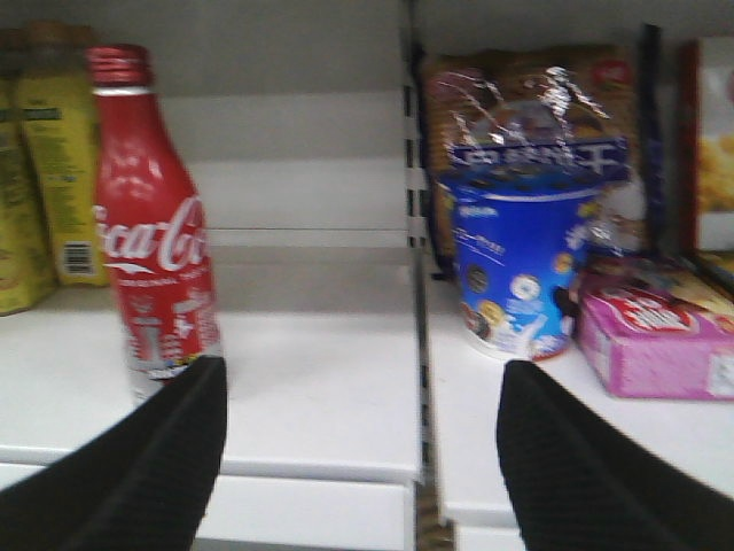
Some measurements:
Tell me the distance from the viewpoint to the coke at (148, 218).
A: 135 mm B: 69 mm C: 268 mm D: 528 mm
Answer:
C: 268 mm
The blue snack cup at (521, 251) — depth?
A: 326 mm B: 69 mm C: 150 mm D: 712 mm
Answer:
A: 326 mm
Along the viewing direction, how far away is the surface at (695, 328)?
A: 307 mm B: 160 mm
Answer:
A: 307 mm
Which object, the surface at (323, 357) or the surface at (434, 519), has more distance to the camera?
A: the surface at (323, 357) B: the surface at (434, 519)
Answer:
A: the surface at (323, 357)
